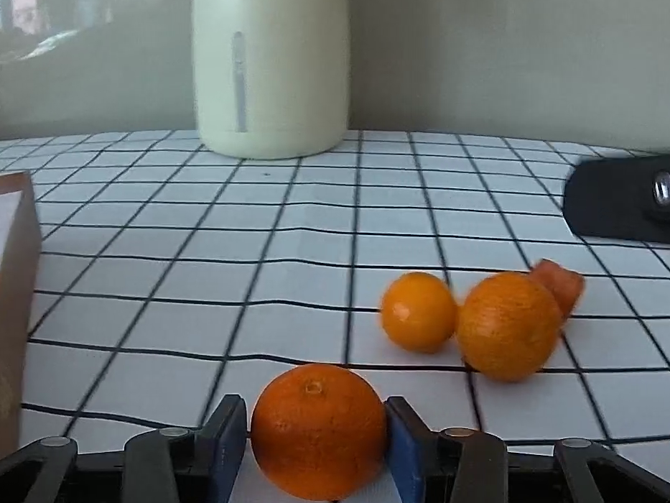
Query: Pushing the cream thermos jug over toward the mandarin located at [510, 320]: left or right, camera view?
[1] right
[2] left
Result: [1] right
Query: Suppose you list the objects from nearest to farthest relative to the camera. Is the cream thermos jug listed earlier than the small orange located at [319, 420]?
[1] no
[2] yes
Result: [1] no
Query: Taking image rows numbered from the bottom, is the row of the cream thermos jug minus the row of the small orange located at [319, 420] negative or positive?
[1] positive
[2] negative
Result: [1] positive
Query: With one ping from a sonar on the camera, would it pick up the echo off the mandarin located at [510, 320] before the one off the cream thermos jug?
[1] yes
[2] no
Result: [1] yes
Query: To slide the cream thermos jug toward the mandarin located at [510, 320], which way should I push it, left or right, from the camera's view?
[1] right
[2] left
Result: [1] right
